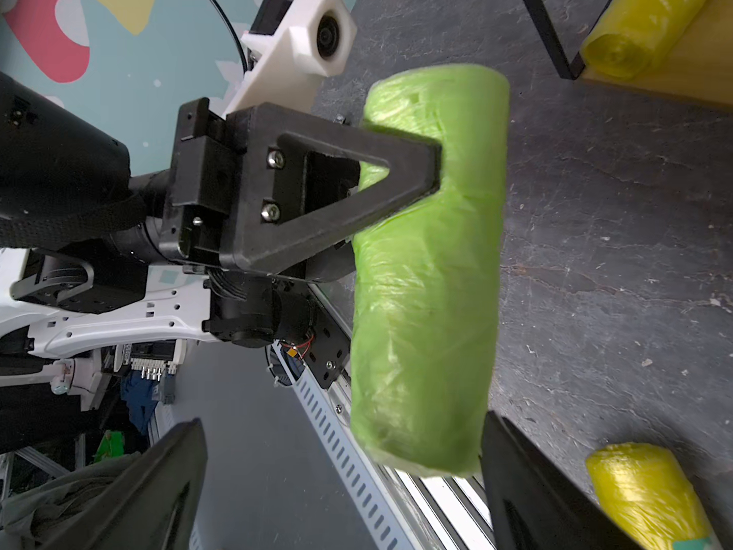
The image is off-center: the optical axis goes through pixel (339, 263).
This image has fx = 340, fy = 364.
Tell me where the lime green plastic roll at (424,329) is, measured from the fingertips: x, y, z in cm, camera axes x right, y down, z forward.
(2.8, -2.8, 1.6)
